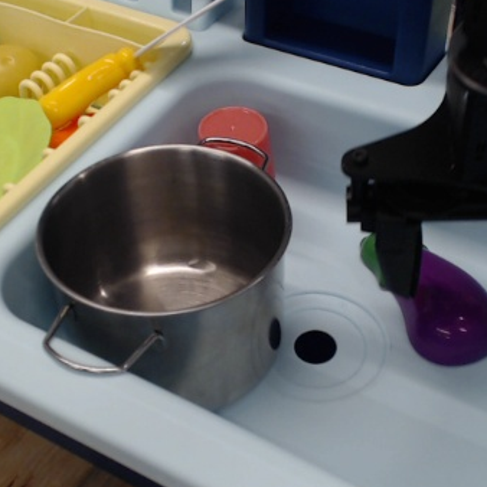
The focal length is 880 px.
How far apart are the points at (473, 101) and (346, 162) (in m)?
0.05
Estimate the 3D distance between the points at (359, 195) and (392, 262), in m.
0.03
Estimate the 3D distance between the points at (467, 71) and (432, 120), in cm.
5.3
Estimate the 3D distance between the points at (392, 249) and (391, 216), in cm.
1.6
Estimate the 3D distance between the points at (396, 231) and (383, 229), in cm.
0.5
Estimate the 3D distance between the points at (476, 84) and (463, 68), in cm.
0.7
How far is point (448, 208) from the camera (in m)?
0.31
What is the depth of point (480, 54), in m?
0.25
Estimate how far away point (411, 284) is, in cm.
32.9
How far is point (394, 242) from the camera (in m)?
0.31
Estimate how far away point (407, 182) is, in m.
0.29
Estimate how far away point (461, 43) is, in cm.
25.8
